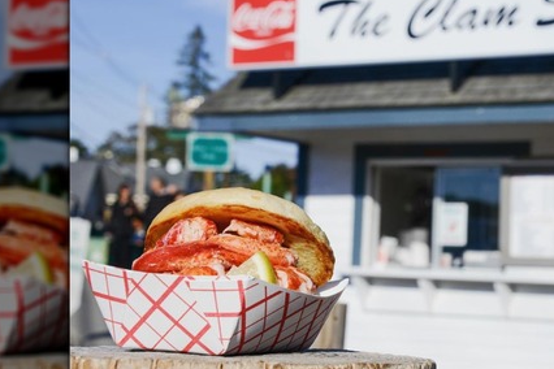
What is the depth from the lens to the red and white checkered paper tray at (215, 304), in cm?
152.8
